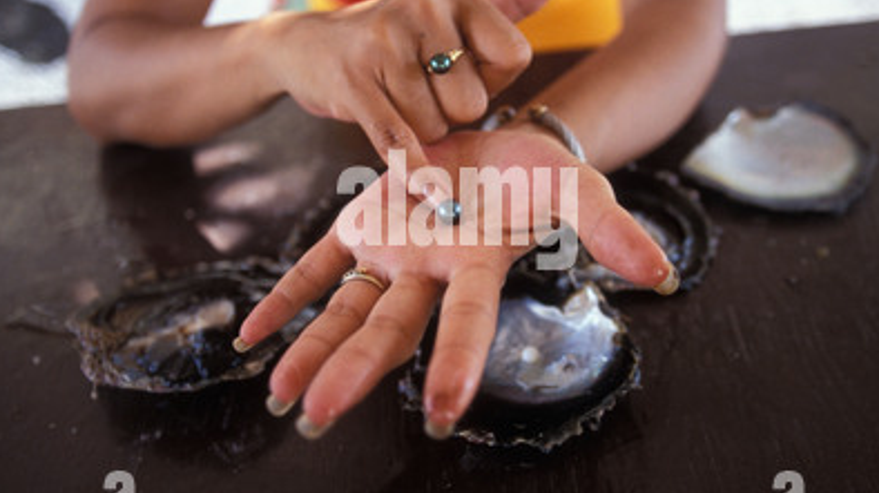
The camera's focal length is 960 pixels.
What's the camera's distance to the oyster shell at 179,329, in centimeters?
Depth: 47.4 centimeters.
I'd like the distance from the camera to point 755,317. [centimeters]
45.6 centimeters from the camera.
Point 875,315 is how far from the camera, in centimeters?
Maybe 45.2 centimeters.
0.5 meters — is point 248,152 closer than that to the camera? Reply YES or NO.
NO.
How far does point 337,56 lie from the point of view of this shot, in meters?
Roughly 0.485 meters from the viewpoint.
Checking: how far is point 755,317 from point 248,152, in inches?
I get 12.6 inches.
